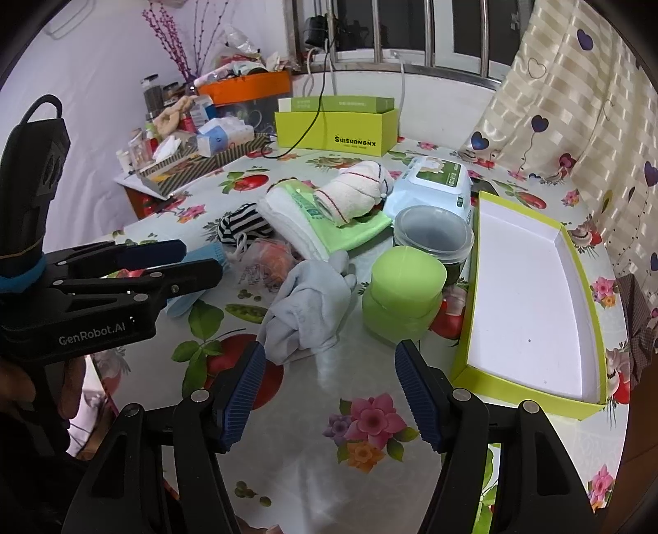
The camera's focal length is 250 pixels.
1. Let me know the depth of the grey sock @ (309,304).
16.3 centimetres
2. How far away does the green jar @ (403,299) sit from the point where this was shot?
14.8 centimetres
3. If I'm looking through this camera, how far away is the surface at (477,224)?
24.4 centimetres
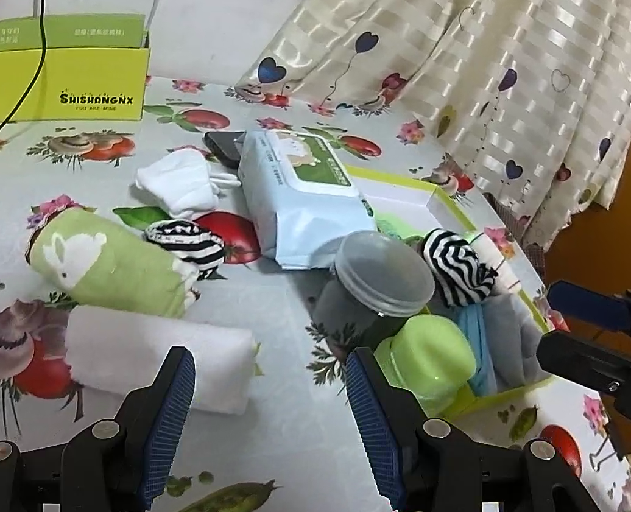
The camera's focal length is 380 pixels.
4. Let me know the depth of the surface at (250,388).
20.8 centimetres
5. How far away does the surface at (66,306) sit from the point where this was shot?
19.7 centimetres
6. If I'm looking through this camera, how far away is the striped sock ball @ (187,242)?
22.8 centimetres
